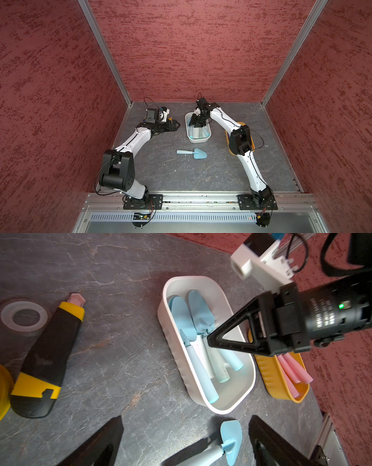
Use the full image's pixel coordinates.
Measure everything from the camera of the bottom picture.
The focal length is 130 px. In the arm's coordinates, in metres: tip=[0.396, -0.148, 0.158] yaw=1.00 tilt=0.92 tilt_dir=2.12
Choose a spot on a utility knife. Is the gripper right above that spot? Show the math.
Utility knife: at (46, 358)
Where the gripper would land: (139, 408)
Offset right in the image ≈ -0.122 m
Offset up in the image ≈ 0.059 m
Image right, in the arm's axes = (cos(yaw), sin(yaw)) = (cos(1.00), sin(1.00)) = (0.540, 0.841)
Image up, in the arm's axes = (-sin(yaw), cos(yaw)) = (-0.841, 0.540)
Move = offset right × image right + offset up × image up = -0.122 × (0.540, 0.841) + 0.059 × (-0.841, 0.540) = (-0.115, -0.071) m
New position = tip + move = (0.396, -0.148) + (-0.115, -0.071) = (0.281, -0.219) m
Length of the move = √((-0.115)² + (-0.071)²) = 0.135 m
Lined up (within 0.02 m)? 0.135 ≥ 0.02, so no
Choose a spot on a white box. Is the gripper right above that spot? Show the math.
White box: at (175, 353)
Where the gripper would land: (139, 408)
Offset right in the image ≈ 0.051 m
Offset up in the image ≈ 0.090 m
Image right, in the arm's axes = (cos(yaw), sin(yaw)) = (cos(1.00), sin(1.00)) = (0.540, 0.841)
Image up, in the arm's axes = (-sin(yaw), cos(yaw)) = (-0.841, 0.540)
Move = offset right × image right + offset up × image up = 0.051 × (0.540, 0.841) + 0.090 × (-0.841, 0.540) = (-0.048, 0.091) m
New position = tip + move = (0.396, -0.148) + (-0.048, 0.091) = (0.348, -0.057) m
Length of the move = √((-0.048)² + 0.091²) = 0.103 m
Lined up (within 0.02 m)? 0.103 ≥ 0.02, so no
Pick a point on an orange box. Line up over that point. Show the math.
Orange box: at (267, 374)
Where the gripper would land: (139, 408)
Offset right in the image ≈ 0.353 m
Offset up in the image ≈ 0.076 m
Image right, in the arm's axes = (cos(yaw), sin(yaw)) = (cos(1.00), sin(1.00)) = (0.540, 0.841)
Image up, in the arm's axes = (-sin(yaw), cos(yaw)) = (-0.841, 0.540)
Move = offset right × image right + offset up × image up = 0.353 × (0.540, 0.841) + 0.076 × (-0.841, 0.540) = (0.127, 0.338) m
New position = tip + move = (0.396, -0.148) + (0.127, 0.338) = (0.523, 0.190) m
Length of the move = √(0.127² + 0.338²) = 0.361 m
Lined up before the move (within 0.02 m)? 0.361 ≥ 0.02, so no
